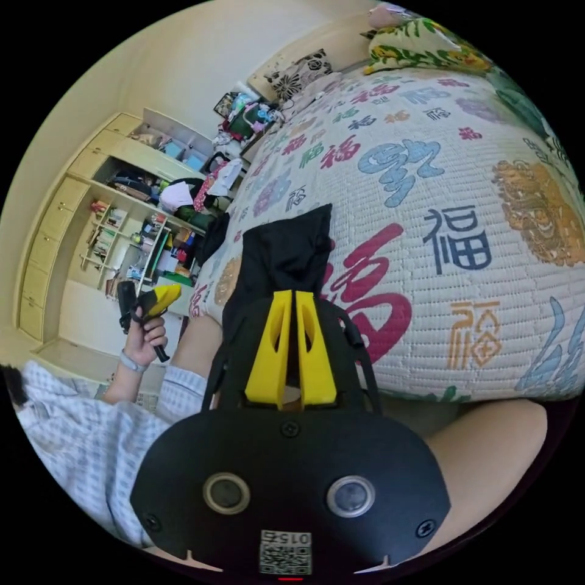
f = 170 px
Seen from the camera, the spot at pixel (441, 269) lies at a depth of 0.131 m.
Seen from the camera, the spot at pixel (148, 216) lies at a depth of 1.665 m.
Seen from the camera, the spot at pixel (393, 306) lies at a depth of 0.162 m.
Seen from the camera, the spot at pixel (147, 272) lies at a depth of 1.666 m.
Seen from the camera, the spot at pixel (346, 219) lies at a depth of 0.237 m.
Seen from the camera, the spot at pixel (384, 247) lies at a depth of 0.184 m.
